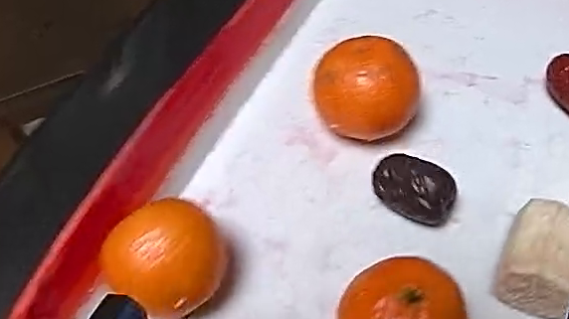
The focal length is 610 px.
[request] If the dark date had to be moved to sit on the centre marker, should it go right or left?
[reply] Left
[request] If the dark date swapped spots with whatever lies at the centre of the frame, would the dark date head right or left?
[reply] Left
